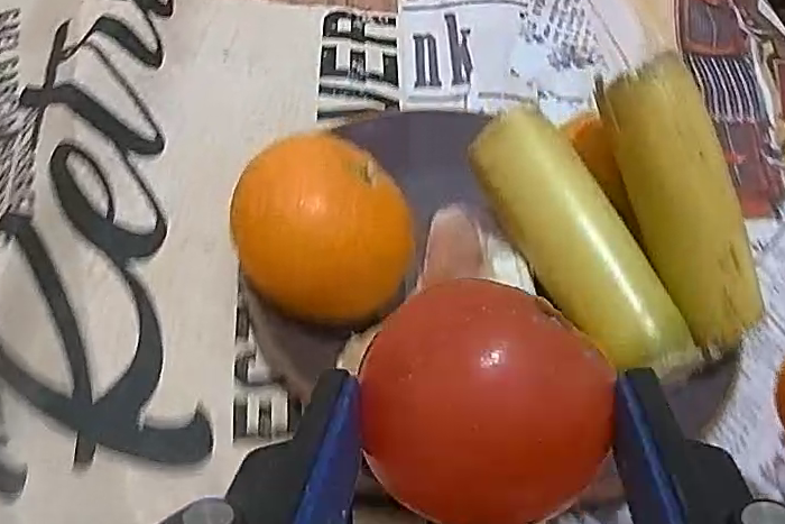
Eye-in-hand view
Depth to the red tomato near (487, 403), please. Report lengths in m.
0.107 meters
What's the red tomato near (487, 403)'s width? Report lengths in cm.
4.8 centimeters
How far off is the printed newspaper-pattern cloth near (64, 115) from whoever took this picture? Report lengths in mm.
244 millimeters
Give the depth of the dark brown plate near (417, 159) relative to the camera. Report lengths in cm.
29.8 centimeters
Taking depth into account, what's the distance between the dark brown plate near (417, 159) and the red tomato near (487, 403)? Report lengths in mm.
201 millimeters
